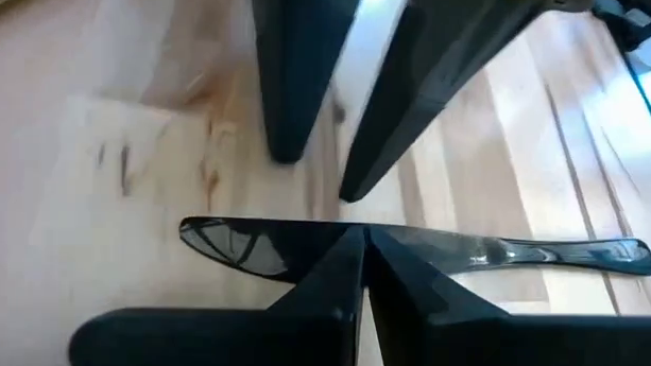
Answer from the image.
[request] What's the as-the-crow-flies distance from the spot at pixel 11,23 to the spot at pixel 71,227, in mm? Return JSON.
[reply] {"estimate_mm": 72}
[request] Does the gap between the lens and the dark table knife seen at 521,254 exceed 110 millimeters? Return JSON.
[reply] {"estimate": true}
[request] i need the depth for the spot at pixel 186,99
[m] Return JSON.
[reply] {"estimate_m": 0.129}
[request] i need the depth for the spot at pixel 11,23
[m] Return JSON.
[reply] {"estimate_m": 0.114}
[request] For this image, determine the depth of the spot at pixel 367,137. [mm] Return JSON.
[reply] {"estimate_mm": 98}
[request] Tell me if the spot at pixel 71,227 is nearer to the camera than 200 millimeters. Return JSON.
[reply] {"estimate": true}
